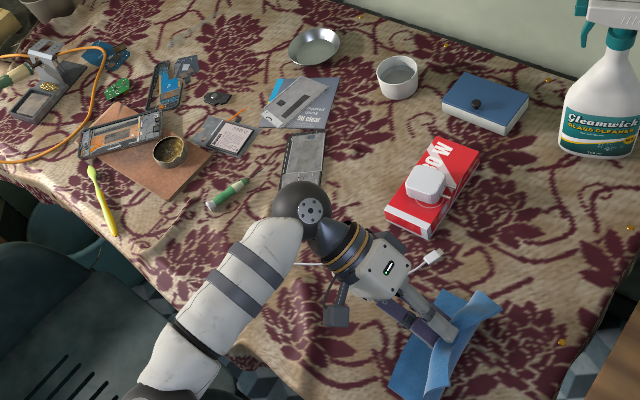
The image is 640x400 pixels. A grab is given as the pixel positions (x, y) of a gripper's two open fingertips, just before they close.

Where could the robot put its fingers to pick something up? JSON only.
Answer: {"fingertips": [[376, 96], [425, 86]]}

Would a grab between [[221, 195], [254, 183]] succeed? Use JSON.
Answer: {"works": false, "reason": "slips"}

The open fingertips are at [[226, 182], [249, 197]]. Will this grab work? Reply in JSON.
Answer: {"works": true}

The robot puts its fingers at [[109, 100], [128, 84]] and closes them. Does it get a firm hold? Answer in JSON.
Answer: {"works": false, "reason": "too_narrow"}

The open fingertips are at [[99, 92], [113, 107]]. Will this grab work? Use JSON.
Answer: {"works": false, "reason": "slips"}

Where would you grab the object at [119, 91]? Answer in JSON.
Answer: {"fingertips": [[101, 104], [136, 79]]}

